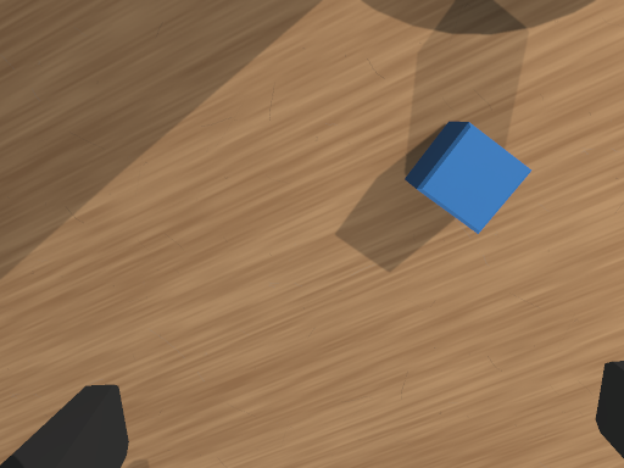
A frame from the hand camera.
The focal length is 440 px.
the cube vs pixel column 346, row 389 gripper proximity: cube
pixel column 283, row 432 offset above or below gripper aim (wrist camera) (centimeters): down by 12
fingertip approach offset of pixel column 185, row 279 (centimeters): 14
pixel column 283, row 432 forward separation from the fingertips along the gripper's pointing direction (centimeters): 13
